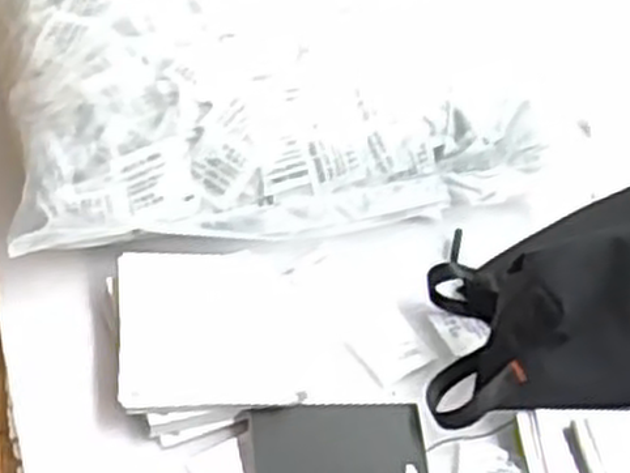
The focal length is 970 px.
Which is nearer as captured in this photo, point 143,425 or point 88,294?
point 143,425

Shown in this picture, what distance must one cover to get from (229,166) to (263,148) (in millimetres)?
25

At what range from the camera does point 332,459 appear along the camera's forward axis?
1.708 feet

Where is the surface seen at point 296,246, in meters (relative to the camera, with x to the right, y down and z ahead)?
(-0.012, 0.006, 0.607)

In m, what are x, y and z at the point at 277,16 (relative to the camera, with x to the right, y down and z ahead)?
(-0.024, -0.146, 0.634)

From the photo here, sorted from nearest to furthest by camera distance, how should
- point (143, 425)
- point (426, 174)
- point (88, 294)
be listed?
1. point (143, 425)
2. point (88, 294)
3. point (426, 174)

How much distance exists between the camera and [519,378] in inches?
20.92

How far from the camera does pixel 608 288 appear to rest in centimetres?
54.2

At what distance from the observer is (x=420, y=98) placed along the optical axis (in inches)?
25.08

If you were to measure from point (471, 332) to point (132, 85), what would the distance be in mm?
254

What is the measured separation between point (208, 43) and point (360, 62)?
0.326 ft

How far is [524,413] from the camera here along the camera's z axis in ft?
1.80

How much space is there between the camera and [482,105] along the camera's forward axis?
65.7cm

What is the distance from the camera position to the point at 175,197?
0.58m

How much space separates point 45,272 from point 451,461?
0.26 metres

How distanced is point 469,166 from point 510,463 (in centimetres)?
20.1

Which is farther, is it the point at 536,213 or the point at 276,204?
the point at 536,213

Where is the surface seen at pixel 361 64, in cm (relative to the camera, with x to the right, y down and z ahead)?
(3.0, -11.2, 62.9)

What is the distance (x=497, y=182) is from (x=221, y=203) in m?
0.19

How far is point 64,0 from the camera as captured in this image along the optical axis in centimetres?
63.3

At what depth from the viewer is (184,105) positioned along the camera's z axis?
23.05 inches

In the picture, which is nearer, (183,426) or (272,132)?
(183,426)

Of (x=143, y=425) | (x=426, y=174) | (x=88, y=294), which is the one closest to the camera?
(x=143, y=425)
